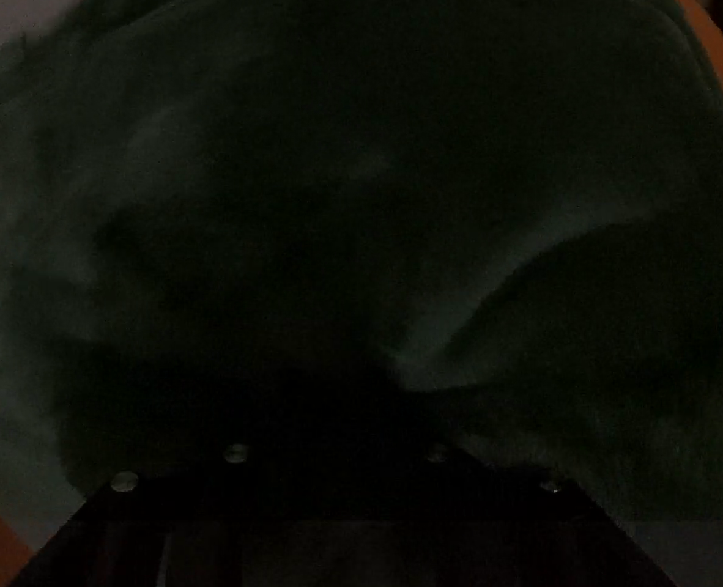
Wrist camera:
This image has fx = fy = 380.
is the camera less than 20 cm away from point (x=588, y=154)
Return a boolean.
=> True
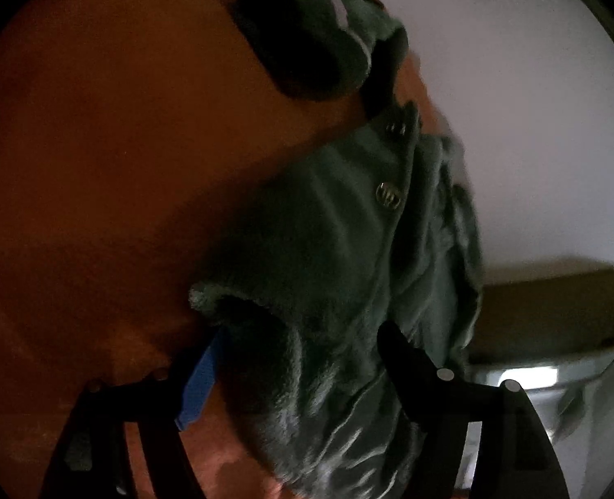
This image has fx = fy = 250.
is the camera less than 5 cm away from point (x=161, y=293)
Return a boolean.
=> False
